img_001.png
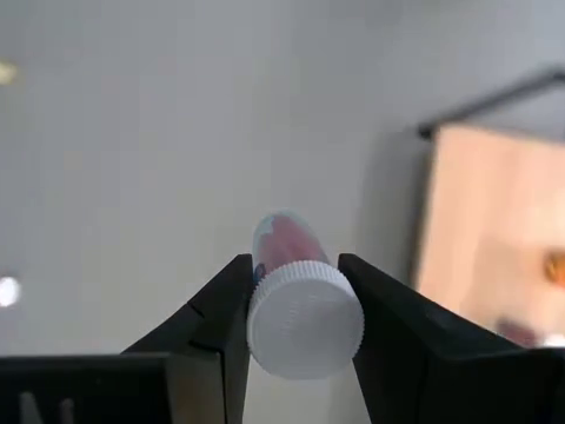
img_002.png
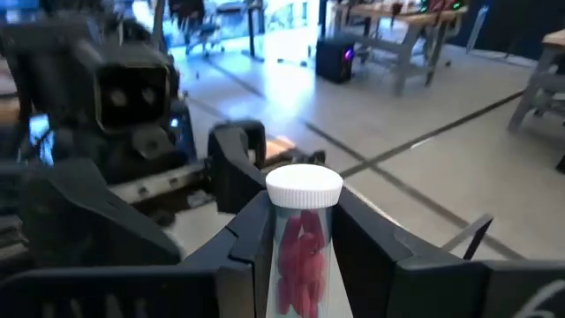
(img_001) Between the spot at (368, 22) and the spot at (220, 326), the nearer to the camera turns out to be the spot at (220, 326).
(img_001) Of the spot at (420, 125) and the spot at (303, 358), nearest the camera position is the spot at (303, 358).
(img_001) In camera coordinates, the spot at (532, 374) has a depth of 40 millimetres.
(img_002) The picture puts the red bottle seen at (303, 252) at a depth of 91 millimetres.
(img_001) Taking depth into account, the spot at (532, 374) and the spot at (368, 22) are 441 millimetres apart.
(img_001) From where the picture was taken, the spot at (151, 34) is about 383 millimetres away.
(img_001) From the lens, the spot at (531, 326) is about 397 millimetres away.
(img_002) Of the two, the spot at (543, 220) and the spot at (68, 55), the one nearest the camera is the spot at (68, 55).
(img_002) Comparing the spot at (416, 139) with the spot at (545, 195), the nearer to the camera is the spot at (545, 195).
